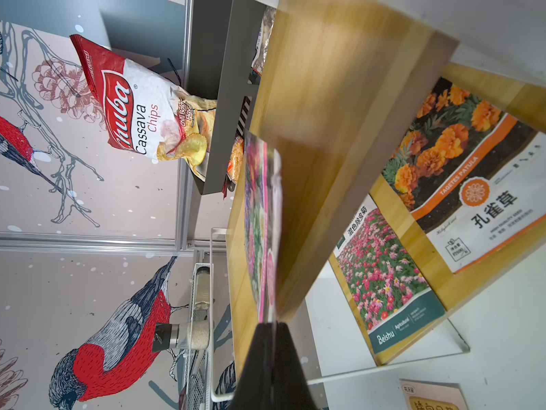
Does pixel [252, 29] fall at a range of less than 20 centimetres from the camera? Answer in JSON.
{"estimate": false}

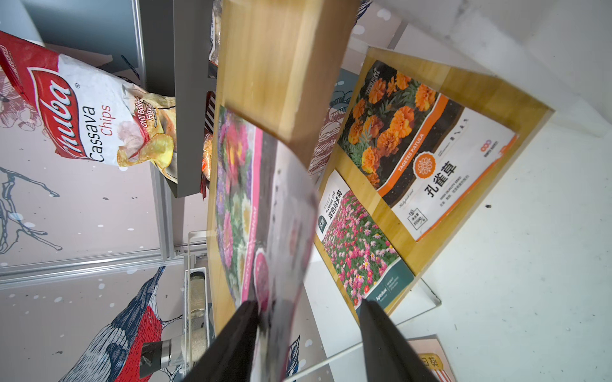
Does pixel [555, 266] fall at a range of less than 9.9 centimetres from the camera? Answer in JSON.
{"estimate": false}

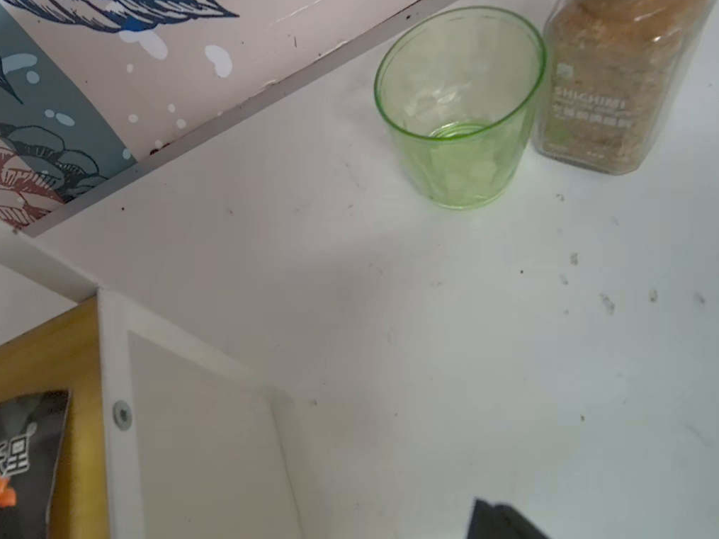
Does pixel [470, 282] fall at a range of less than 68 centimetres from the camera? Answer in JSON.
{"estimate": true}

